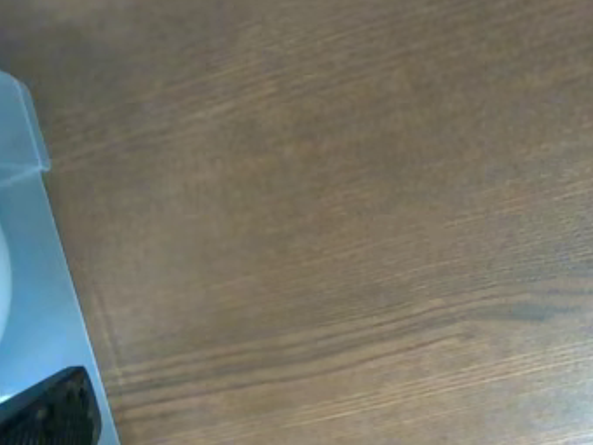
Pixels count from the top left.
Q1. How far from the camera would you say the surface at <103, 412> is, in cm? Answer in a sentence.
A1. It's about 39.0cm away.

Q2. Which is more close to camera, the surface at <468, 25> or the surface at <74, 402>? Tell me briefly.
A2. The surface at <74, 402>, by the look of it.

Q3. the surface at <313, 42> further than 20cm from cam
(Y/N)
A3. Y

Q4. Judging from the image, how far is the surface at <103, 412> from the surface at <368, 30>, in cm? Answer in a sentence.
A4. That's roughly 29.9cm.

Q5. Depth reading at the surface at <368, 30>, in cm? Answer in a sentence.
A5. It's about 34.9cm away.

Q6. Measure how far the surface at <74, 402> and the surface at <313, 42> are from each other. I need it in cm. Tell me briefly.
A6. About 30.2cm.

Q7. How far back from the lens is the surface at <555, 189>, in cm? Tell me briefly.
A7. Depth: 32.0cm.

